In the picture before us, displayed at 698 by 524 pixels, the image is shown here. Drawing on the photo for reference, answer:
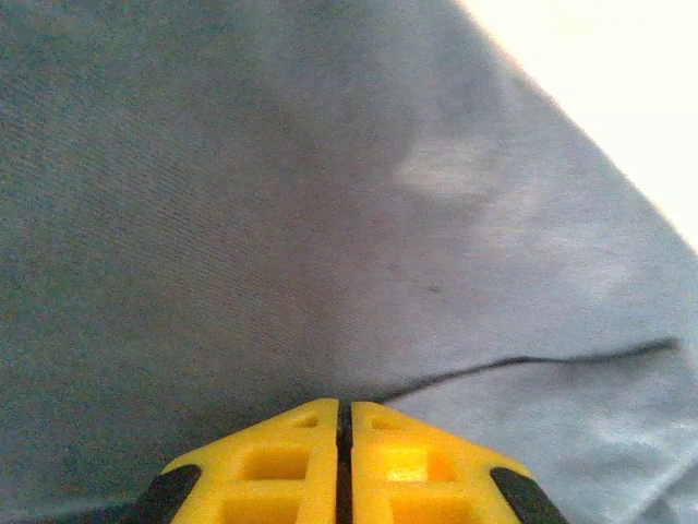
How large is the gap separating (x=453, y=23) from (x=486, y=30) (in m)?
0.01

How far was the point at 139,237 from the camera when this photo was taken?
84 millimetres

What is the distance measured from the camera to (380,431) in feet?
0.25

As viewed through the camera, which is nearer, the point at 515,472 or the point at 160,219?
the point at 515,472

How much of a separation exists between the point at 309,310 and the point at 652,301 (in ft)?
0.41

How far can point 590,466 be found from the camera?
0.14 m

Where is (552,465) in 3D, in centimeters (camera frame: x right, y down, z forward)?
(6.5, 6.2, 13.2)

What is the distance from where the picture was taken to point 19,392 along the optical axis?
0.08m

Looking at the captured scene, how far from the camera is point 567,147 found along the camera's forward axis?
124 millimetres

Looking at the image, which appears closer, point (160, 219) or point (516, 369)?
point (160, 219)

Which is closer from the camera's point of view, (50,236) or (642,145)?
(50,236)

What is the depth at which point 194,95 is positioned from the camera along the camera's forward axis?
0.08 metres

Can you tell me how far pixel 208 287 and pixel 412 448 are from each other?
0.05 metres

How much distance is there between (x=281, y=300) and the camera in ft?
0.32

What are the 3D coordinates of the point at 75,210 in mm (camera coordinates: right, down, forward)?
(-49, -10, 79)

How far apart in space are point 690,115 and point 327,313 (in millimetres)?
141

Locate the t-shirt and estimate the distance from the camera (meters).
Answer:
(274, 218), 0.095 meters

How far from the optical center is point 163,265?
0.09 m
